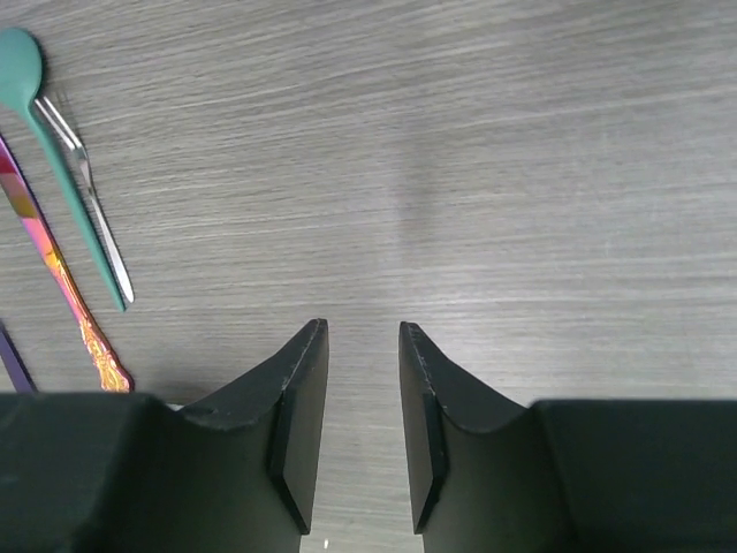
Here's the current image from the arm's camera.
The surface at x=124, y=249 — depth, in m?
~0.29 meters
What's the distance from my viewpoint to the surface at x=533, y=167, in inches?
~8 inches
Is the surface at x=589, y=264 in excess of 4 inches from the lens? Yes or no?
yes
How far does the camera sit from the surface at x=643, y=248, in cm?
~21 centimeters
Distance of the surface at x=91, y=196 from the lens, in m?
~0.28 meters
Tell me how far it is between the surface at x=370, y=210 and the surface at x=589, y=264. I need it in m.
~0.11 meters
